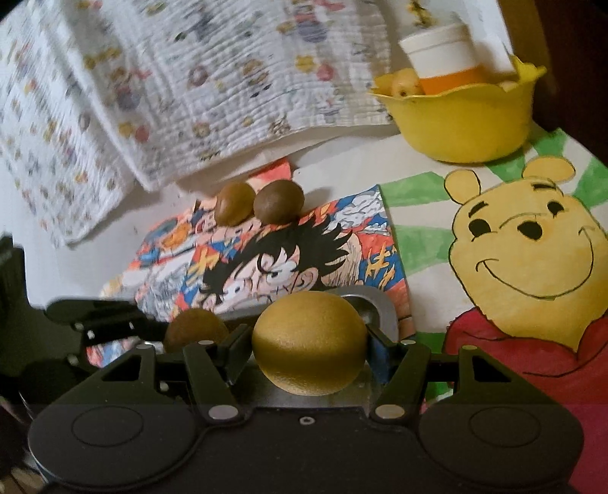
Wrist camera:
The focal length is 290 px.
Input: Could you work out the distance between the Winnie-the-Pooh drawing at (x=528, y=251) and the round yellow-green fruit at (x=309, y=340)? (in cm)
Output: 17.7 centimeters.
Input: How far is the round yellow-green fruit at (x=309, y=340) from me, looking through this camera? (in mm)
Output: 112 millimeters.
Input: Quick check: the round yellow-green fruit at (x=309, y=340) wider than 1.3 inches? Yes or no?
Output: Yes.
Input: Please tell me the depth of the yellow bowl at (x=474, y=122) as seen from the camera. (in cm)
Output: 20.6 centimeters.
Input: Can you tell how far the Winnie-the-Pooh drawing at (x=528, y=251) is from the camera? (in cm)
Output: 16.5 centimeters.
